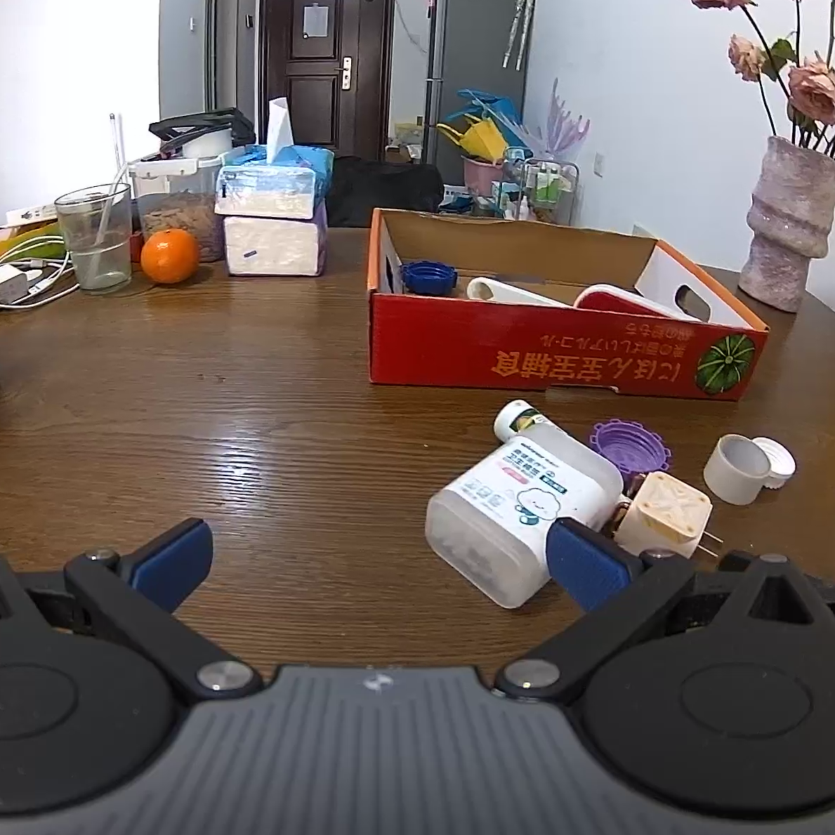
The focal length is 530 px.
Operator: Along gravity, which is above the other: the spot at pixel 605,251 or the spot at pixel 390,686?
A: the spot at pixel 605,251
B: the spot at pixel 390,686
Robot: B
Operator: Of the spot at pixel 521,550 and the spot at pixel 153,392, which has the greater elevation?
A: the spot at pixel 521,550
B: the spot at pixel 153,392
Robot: A
